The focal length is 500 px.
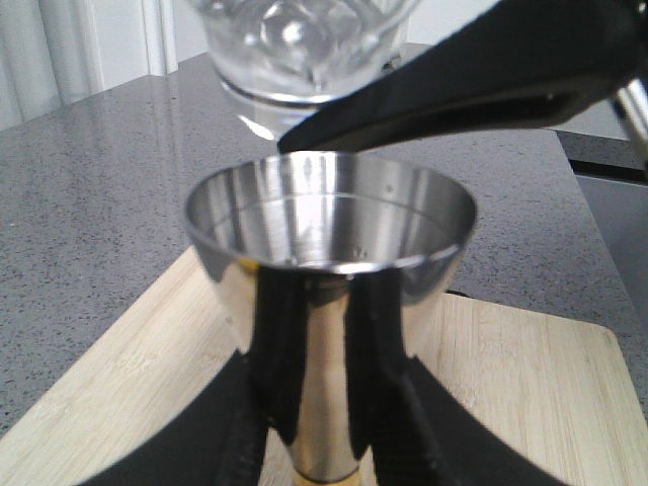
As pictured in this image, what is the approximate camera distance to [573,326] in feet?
1.007

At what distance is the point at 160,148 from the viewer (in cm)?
55.3

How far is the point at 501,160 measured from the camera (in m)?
0.598

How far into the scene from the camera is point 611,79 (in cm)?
9.2

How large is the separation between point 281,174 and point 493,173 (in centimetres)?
49.8

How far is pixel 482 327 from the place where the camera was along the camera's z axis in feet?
0.979

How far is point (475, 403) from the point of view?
249 millimetres

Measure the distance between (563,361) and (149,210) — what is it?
33.2 cm

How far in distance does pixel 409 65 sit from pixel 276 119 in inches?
1.97

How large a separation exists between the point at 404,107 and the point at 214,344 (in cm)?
20.1

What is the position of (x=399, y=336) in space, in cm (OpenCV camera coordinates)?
(1.1, 1.7, 7.4)

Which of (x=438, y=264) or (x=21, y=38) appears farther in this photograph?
(x=21, y=38)

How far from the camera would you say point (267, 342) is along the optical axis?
0.074 m

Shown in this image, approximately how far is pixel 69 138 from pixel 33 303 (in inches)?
11.81

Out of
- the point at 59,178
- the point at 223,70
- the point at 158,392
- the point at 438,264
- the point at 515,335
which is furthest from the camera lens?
the point at 59,178

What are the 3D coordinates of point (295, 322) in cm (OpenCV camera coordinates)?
(-0.4, 1.4, 6.9)

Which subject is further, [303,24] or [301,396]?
[303,24]

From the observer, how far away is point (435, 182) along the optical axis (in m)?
0.093

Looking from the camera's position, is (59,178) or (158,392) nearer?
(158,392)

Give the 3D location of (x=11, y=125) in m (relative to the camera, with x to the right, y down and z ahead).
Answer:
(-0.358, -0.112, 0.577)

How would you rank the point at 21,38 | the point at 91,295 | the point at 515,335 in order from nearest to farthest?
1. the point at 515,335
2. the point at 91,295
3. the point at 21,38

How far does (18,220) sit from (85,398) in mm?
229

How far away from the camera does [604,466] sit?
22.4 cm
